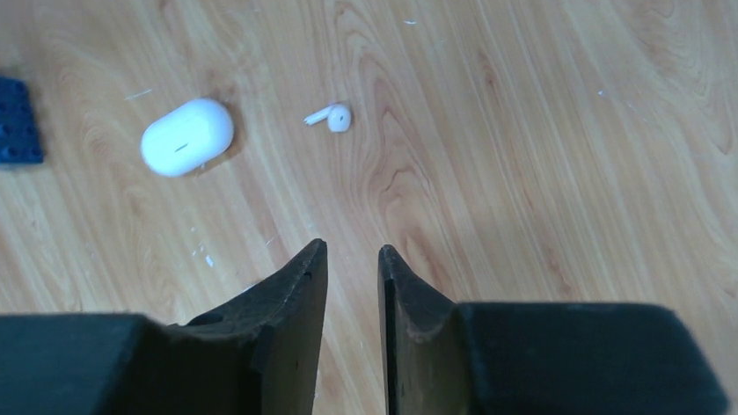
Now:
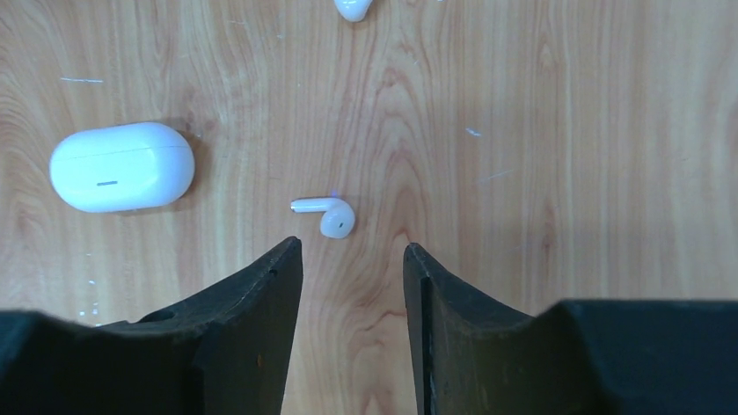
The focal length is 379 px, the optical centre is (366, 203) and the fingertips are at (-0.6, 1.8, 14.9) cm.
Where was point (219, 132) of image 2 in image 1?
[240, 92]
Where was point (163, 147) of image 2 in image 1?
[208, 111]
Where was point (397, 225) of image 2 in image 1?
[381, 107]
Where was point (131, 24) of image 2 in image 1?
[156, 43]
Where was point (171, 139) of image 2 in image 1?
[211, 105]
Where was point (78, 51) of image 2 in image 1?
[129, 76]
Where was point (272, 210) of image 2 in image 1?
[293, 131]
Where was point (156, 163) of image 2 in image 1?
[207, 124]
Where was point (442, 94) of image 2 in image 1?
[379, 4]
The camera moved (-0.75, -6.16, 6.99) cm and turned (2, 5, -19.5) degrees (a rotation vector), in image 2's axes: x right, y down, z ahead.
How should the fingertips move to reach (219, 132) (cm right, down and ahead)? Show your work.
Match in image 1: (240, 92)
Lens distortion: small
Without the rotation = (240, 92) rotated by (-2, -5, 19.5) degrees = (248, 61)
Shift in y = 61 − 132 = -71 px
Pixels from centre = 61 − 203 = -142 px
Depth = (focal length × move down − pixels from centre × move ahead) / shift = (379 × (-6.16) − (-142) × 6.99) / (-71) = (-2334.64 − (-992.58)) / (-71) = -1342.06 / (-71) = 18.9 cm
Right of the camera = (x − centre x) × depth / focal length = (219 − 366) × 18.9 / 379 = -7.3 cm
Down from the camera = (y − centre y) × depth / focal length = (132 − 203) × 18.9 / 379 = -3.5 cm
Offset = (right, down, depth) − fingertips = (-7.3, -3.5, 18.9) − (-0.6, 1.8, 14.9) = (-6.7, -5.3, 4.0) cm
Between the fingers? no
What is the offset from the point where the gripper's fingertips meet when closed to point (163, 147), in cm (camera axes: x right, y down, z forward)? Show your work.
Match in image 1: (208, 111)
Lens distortion: small
Without the rotation = (208, 111) rotated by (-2, -5, 19.5) degrees = (210, 67)
Shift in y = 67 − 147 = -80 px
Pixels from centre = 67 − 203 = -136 px
Depth = (focal length × move down − pixels from centre × move ahead) / shift = (379 × (-6.16) − (-136) × 6.99) / (-80) = (-2334.64 − (-950.64)) / (-80) = -1384 / (-80) = 17.3 cm
Right of the camera = (x − centre x) × depth / focal length = (163 − 366) × 17.3 / 379 = -9.3 cm
Down from the camera = (y − centre y) × depth / focal length = (147 − 203) × 17.3 / 379 = -2.6 cm
Offset = (right, down, depth) − fingertips = (-9.3, -2.6, 17.3) − (-0.6, 1.8, 14.9) = (-8.7, -4.4, 2.4) cm
Between the fingers? no
